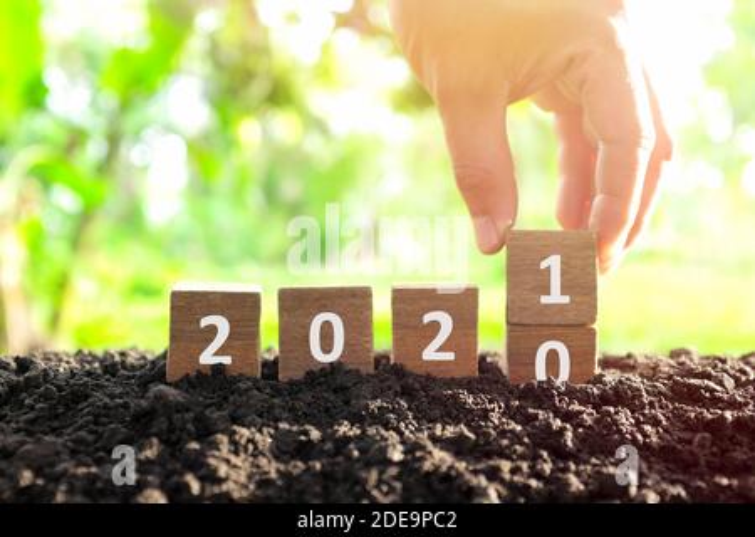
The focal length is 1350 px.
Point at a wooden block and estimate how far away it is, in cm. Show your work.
Pixel: (213, 329)
Edge pixels: (168, 363), (260, 294)
Apparent size = √((260 − 168)² + (363 − 294)²) = 115 px
True size ≈ 3.8 cm
Depth = focal length × true size / apparent size = 1350 × 3.8 / 115 = 44.6 cm
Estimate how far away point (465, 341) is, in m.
0.46
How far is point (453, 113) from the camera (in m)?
0.49
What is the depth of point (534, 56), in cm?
49.5
